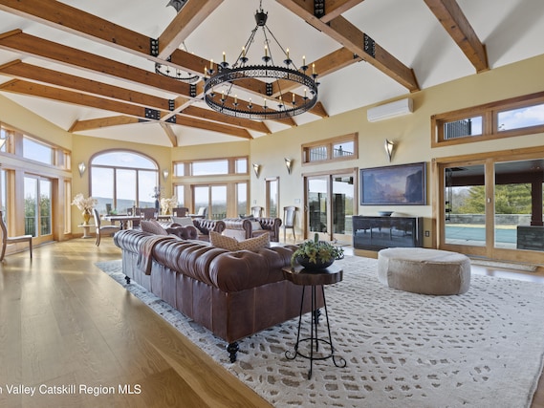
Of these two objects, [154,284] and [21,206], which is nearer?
[154,284]

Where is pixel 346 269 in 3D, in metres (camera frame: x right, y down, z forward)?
(1.23, 1.09, 4.82)

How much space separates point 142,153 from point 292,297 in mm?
10119

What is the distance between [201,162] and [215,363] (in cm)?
1004

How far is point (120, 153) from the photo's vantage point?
1053cm

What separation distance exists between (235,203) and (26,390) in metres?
9.46

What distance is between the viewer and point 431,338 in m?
2.40

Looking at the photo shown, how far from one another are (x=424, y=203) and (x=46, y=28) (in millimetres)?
7484

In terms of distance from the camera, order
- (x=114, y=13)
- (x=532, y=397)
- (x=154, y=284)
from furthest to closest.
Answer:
(x=114, y=13) → (x=154, y=284) → (x=532, y=397)

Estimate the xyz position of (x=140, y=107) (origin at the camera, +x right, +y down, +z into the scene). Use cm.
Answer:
(-369, -270, 809)

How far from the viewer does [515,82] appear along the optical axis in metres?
5.14

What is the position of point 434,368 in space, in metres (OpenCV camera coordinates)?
(1.09, 1.10, 1.97)

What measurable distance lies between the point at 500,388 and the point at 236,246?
1995mm

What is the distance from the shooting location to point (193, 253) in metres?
2.36

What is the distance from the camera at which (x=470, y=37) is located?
4757 millimetres

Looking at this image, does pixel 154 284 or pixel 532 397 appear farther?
pixel 154 284

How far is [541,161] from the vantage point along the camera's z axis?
16.5 feet

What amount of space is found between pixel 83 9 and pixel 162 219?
619 centimetres

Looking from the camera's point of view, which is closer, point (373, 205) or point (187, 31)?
point (187, 31)

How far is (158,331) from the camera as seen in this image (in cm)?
258

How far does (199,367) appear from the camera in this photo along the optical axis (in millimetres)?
2016

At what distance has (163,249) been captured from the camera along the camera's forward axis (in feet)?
9.21

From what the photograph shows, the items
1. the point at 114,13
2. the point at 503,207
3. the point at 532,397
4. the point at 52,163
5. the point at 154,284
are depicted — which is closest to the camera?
the point at 532,397
